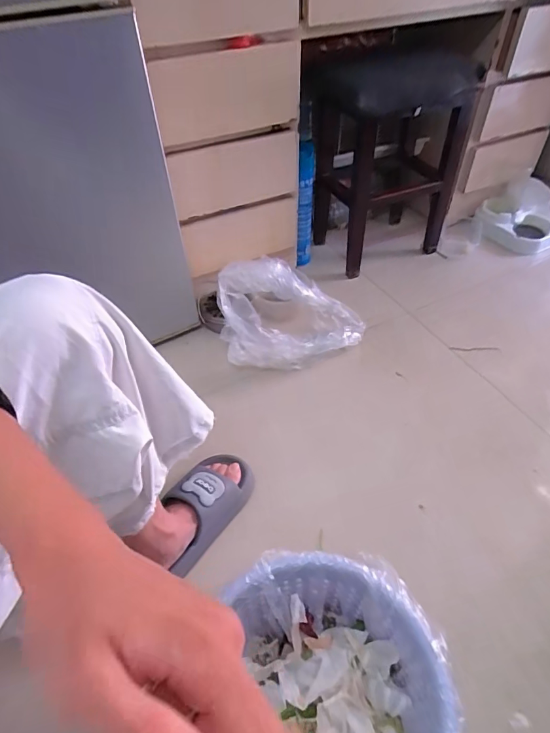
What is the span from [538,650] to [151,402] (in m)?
0.684

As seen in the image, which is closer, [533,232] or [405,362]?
[405,362]

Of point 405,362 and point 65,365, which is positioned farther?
point 405,362

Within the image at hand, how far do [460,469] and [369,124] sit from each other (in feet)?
2.802

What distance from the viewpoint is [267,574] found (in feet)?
1.547

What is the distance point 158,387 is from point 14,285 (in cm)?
18.5

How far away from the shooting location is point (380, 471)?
0.837 meters

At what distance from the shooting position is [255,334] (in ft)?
3.065

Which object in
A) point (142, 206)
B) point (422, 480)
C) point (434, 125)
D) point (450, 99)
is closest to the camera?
point (422, 480)

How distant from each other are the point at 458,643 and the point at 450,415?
0.420 meters

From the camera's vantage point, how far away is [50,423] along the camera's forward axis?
0.363 m

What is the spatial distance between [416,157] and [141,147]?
2.928 feet

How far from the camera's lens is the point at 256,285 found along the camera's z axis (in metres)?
0.978

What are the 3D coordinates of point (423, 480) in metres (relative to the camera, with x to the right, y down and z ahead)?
(0.283, 0.217, 0.821)

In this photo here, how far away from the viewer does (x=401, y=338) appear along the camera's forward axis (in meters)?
1.096

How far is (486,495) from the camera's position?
810mm

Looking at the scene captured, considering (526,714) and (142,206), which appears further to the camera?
(142,206)

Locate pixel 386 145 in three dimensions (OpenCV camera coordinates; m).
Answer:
(0.329, -0.652, 1.269)

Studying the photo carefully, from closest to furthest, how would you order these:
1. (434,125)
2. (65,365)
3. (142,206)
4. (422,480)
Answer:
(65,365) < (422,480) < (142,206) < (434,125)

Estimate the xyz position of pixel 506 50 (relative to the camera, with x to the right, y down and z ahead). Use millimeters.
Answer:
(564, -769, 1048)

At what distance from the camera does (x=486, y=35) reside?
1.046 metres

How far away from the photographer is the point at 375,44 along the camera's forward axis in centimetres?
98.7

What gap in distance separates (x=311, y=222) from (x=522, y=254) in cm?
65.7
